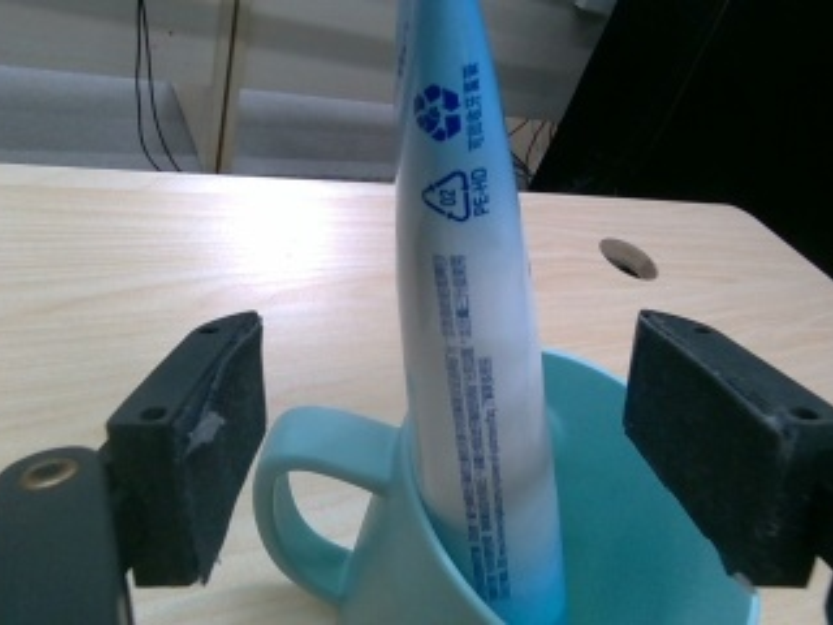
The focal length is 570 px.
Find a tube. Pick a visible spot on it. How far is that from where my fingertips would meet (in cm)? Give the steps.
Where the fingertips would meet: at (439, 350), depth ≈ 11.4 cm
Tube: at (475, 378), depth ≈ 8.8 cm
Ahead = object depth - fingertip depth = 8.8 - 11.4 = -2.6 cm
Right of the fingertips ≈ 0.4 cm
Down from the fingertips ≈ 0.3 cm
Straight-line distance = sqrt(ahead^2 + right^2 + down^2) = sqrt((-2.6)^2 + 0.4^2 + 0.3^2) = 2.6 cm
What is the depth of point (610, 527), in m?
0.17
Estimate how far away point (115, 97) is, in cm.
154.5
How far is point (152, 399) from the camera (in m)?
0.07
